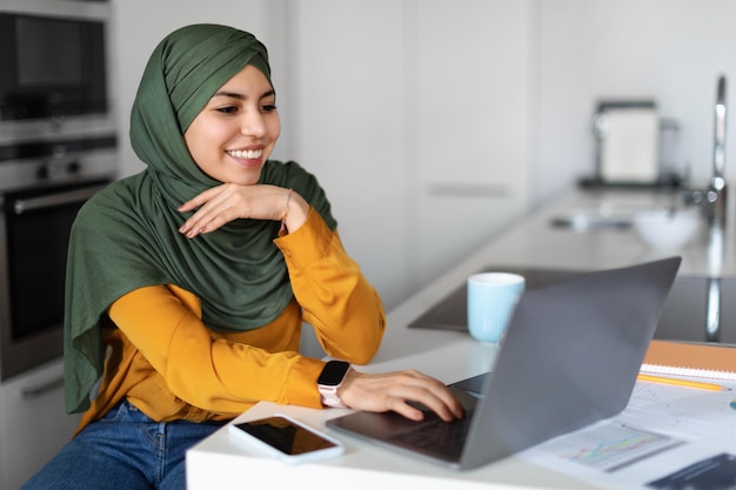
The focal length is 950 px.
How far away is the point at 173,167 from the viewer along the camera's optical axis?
166cm

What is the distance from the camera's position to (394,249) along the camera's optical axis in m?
4.27

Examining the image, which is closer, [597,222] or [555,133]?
[597,222]

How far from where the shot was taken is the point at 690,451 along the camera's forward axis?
1.15 metres

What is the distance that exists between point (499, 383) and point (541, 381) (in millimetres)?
85

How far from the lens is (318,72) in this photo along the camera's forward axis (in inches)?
165

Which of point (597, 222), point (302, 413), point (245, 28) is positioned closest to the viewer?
point (302, 413)

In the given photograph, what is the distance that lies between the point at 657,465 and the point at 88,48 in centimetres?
216

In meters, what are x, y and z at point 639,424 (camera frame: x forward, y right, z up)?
(1.25, 0.36, -0.24)

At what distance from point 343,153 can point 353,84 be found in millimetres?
307

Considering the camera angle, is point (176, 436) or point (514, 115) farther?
point (514, 115)

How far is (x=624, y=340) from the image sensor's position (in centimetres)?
122

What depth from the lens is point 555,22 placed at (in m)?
3.97

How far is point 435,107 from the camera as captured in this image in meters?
4.12

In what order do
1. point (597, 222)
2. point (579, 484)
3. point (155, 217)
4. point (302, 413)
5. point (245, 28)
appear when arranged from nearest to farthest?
1. point (579, 484)
2. point (302, 413)
3. point (155, 217)
4. point (597, 222)
5. point (245, 28)

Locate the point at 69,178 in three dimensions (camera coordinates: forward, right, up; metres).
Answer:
(2.65, -0.83, 0.19)

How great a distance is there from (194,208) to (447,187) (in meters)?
2.58

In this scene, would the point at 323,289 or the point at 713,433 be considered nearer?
the point at 713,433

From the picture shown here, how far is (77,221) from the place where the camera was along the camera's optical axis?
5.35 feet

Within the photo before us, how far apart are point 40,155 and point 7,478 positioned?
33.3 inches

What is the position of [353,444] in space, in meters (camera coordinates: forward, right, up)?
(1.17, -0.02, -0.25)

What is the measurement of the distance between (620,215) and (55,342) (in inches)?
72.1

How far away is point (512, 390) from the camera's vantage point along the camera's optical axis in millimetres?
1065
